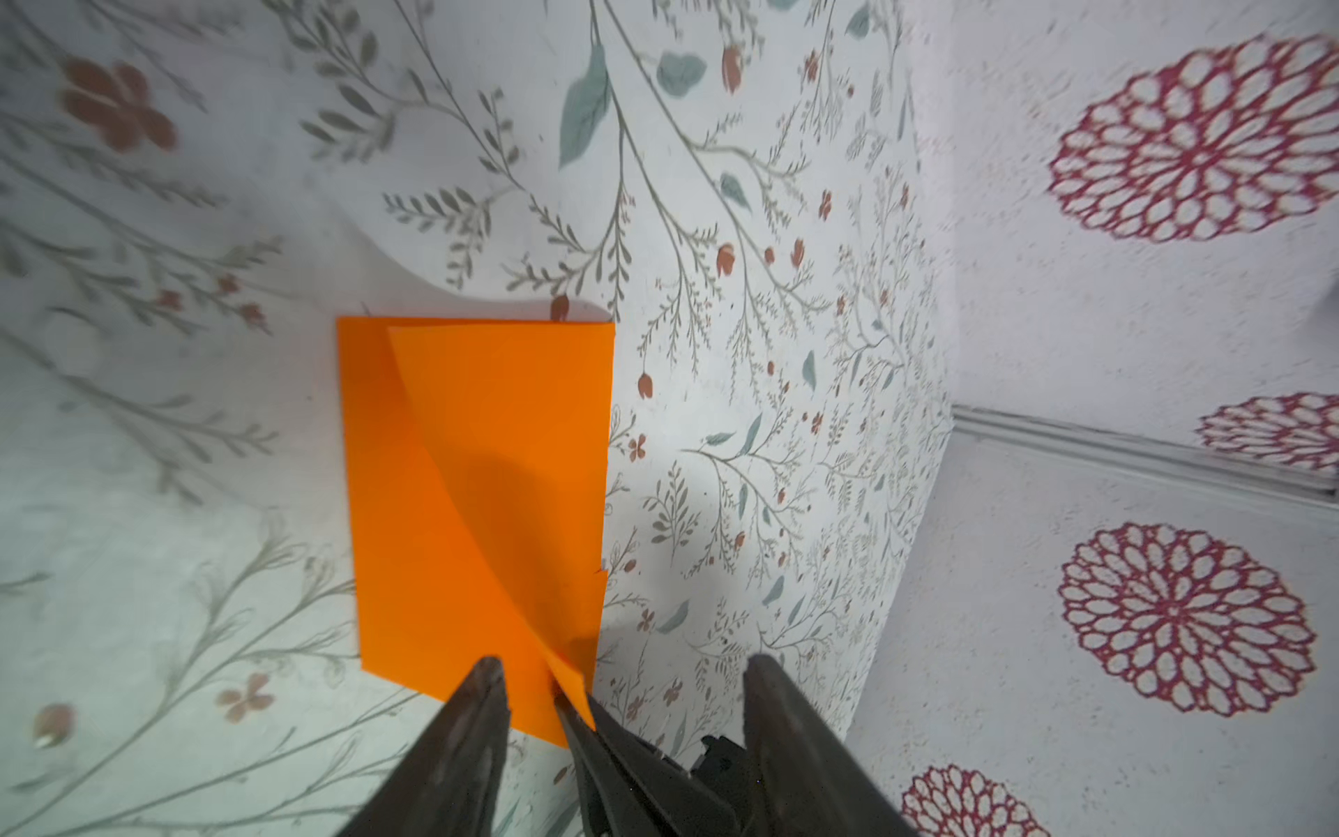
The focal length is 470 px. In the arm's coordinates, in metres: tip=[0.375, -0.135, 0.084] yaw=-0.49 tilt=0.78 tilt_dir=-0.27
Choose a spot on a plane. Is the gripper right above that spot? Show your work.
Plane: pixel (471, 508)
Going straight down, the gripper lands at: (451, 528)
Gap right in the image ≈ 0.007 m
Gap up in the image ≈ 0.004 m
Image right, in the arm's axes = (cos(yaw), sin(yaw)) = (cos(-0.49), sin(-0.49)) = (0.882, -0.471)
Image up, in the arm's axes = (-sin(yaw), cos(yaw)) = (0.471, 0.882)
Move = gap right · image right + gap up · image up = 0.007 · (0.882, -0.471) + 0.004 · (0.471, 0.882) = (0.008, 0.000) m
Goal = tip + move = (0.375, -0.135) + (0.008, 0.000) = (0.383, -0.135) m
Distance to move = √(0.008² + 0.000²) = 0.008 m
Lined up (within 0.02 m)? 0.008 < 0.02, so yes
